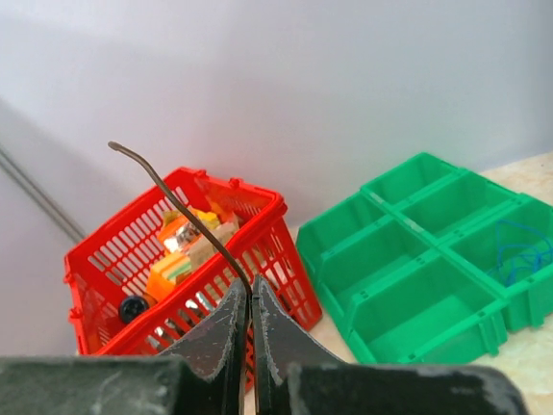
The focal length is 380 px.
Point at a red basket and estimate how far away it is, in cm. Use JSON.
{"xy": [108, 265], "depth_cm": 82.1}
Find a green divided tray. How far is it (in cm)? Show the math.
Location: (413, 284)
Opposite edges: (337, 325), (540, 202)
Size in pixels = sqrt((540 - 337)^2 + (325 - 202)^2) = 237 px
Actual size: about 32.0 cm
Distance = focal length * actual size / size in pixels = 380 * 32.0 / 237 = 51.3 cm
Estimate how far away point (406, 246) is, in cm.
62.2
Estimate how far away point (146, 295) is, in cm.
80.2
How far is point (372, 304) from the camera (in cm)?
51.2
